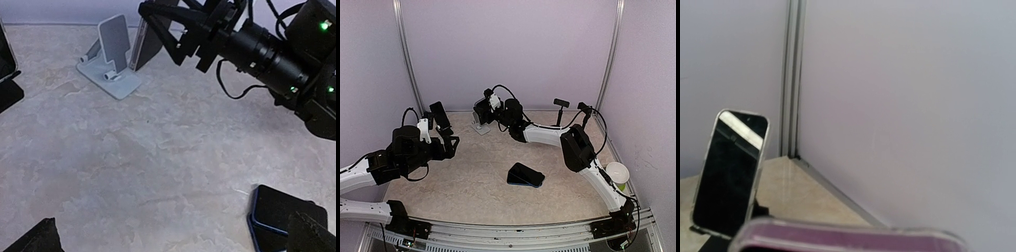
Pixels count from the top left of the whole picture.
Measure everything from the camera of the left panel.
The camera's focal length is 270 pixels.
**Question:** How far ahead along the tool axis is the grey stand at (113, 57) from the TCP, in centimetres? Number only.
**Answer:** 34.7

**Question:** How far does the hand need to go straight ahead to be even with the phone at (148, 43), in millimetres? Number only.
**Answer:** 285

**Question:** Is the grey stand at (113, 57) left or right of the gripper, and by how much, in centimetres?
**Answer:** left 9.2

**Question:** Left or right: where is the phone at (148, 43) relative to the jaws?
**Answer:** left

